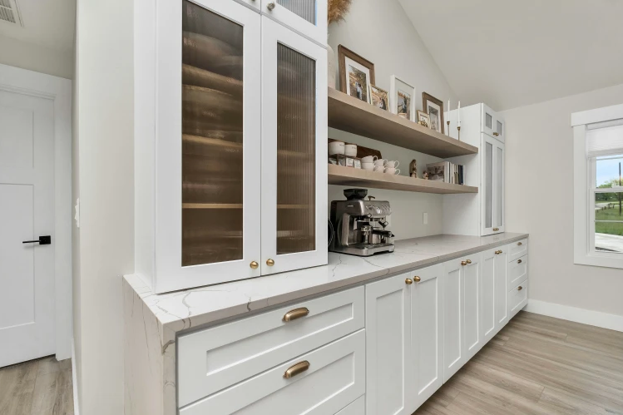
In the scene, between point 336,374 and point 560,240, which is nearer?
point 336,374

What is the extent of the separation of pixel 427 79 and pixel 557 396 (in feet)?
9.38

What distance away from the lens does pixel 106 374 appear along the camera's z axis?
1.29 m

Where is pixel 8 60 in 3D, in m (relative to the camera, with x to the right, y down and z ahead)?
(-2.01, -0.98, 2.06)

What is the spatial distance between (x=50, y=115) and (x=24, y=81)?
0.27m

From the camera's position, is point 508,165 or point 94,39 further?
point 508,165

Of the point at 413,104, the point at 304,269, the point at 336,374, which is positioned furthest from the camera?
the point at 413,104

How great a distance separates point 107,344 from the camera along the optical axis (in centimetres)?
129

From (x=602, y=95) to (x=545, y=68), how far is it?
59 cm

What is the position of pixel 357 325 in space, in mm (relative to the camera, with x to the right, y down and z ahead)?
(191, 492, 1265)

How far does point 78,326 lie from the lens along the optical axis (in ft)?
4.54

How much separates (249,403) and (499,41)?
11.7 ft

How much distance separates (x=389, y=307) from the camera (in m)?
1.43

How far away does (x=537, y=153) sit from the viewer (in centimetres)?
326

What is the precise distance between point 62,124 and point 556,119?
14.8ft

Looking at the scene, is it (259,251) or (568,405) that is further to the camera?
(568,405)

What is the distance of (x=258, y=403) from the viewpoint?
95 centimetres

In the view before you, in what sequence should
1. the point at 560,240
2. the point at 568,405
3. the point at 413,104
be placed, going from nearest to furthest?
the point at 568,405 < the point at 413,104 < the point at 560,240

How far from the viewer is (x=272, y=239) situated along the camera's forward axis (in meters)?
1.26

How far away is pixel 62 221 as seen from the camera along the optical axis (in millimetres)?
2371

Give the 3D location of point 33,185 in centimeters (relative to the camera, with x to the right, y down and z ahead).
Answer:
(-210, -17, 233)

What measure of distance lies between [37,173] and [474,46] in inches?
158

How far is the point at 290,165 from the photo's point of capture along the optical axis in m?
1.35
